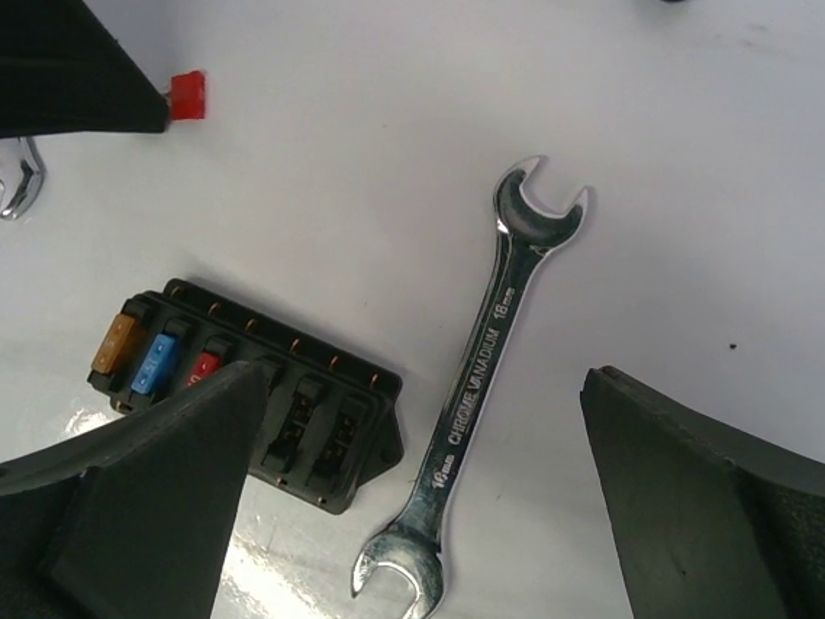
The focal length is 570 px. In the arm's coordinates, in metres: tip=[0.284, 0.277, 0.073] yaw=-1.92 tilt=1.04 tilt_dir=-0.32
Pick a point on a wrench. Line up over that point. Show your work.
Wrench: at (406, 547)
Where the gripper would land: (427, 384)
Error right in the image ≈ -0.007 m
Error up in the image ≈ -0.057 m
Image right, in the arm's axes = (cos(yaw), sin(yaw)) = (cos(-1.92), sin(-1.92)) = (-0.342, -0.940)
Image up, in the arm's axes = (-sin(yaw), cos(yaw)) = (0.940, -0.342)
Move = error right * image right + error up * image up = -0.007 * (-0.342, -0.940) + (-0.057) * (0.940, -0.342) = (-0.051, 0.026) m
Target = tip + move = (0.284, 0.277) + (-0.051, 0.026) = (0.233, 0.303) m
Distance to move = sqrt((-0.051)^2 + 0.026^2) = 0.057 m
Lined up to begin with (within 0.02 m)? 0.057 >= 0.02, so no
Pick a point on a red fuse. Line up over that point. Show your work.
Red fuse: at (206, 358)
Where the gripper would land: (427, 384)
Error right in the image ≈ -0.066 m
Error up in the image ≈ 0.007 m
Image right, in the arm's axes = (cos(yaw), sin(yaw)) = (cos(-1.92), sin(-1.92)) = (-0.342, -0.940)
Image up, in the arm's axes = (-sin(yaw), cos(yaw)) = (0.940, -0.342)
Move = error right * image right + error up * image up = -0.066 * (-0.342, -0.940) + 0.007 * (0.940, -0.342) = (0.029, 0.060) m
Target = tip + move = (0.284, 0.277) + (0.029, 0.060) = (0.313, 0.337) m
Distance to move = sqrt(0.029^2 + 0.060^2) = 0.067 m
Lined up to begin with (within 0.02 m)? 0.067 >= 0.02, so no
